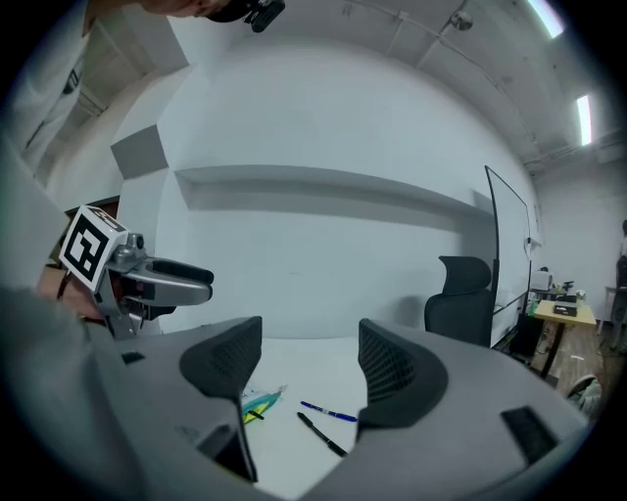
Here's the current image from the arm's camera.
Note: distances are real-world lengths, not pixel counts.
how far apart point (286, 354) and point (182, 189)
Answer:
Roughly 867mm
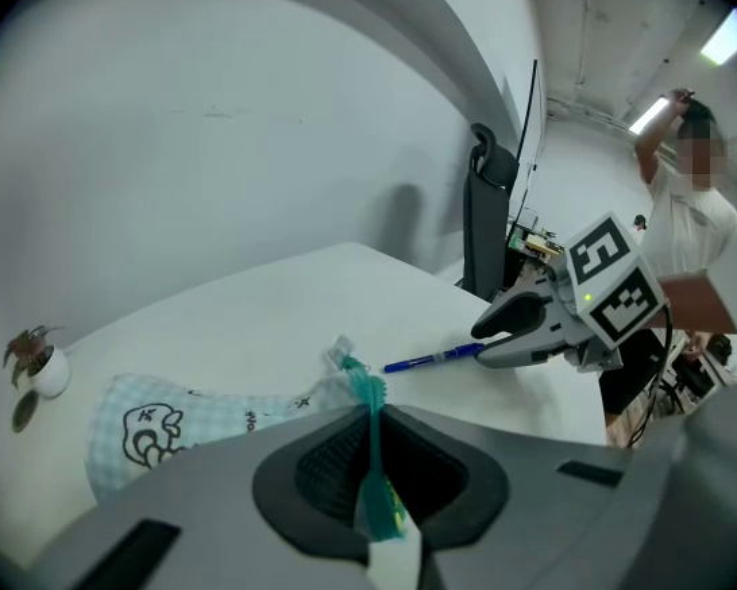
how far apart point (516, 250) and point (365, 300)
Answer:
Roughly 2651mm
